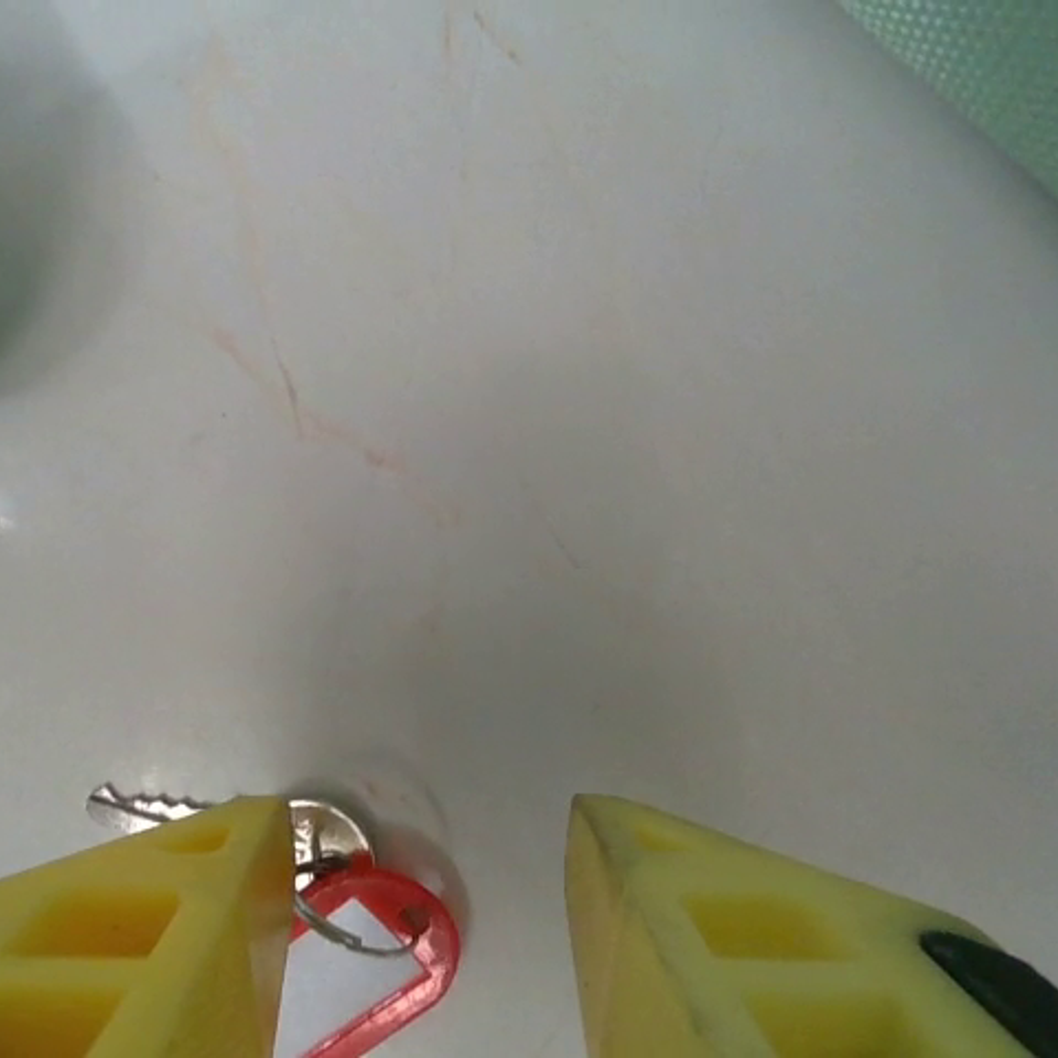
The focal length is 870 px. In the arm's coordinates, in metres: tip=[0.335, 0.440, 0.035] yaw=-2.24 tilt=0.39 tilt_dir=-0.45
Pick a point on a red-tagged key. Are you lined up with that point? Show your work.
Red-tagged key: at (329, 840)
Going straight down, the gripper lands at: (442, 779)
Offset right in the picture ≈ -0.015 m
Offset up in the picture ≈ -0.009 m
Picture right, in the arm's axes = (cos(yaw), sin(yaw)) = (cos(-2.24), sin(-2.24)) = (-0.620, -0.784)
Picture up, in the arm's axes = (-sin(yaw), cos(yaw)) = (0.784, -0.620)
Move = offset right × picture right + offset up × picture up = -0.015 × (-0.620, -0.784) + (-0.009) × (0.784, -0.620) = (0.002, 0.017) m
Goal = tip + move = (0.335, 0.440) + (0.002, 0.017) = (0.337, 0.457) m
Length of the move = √(0.002² + 0.017²) = 0.017 m
Lined up (within 0.02 m)? 0.017 < 0.02, so yes
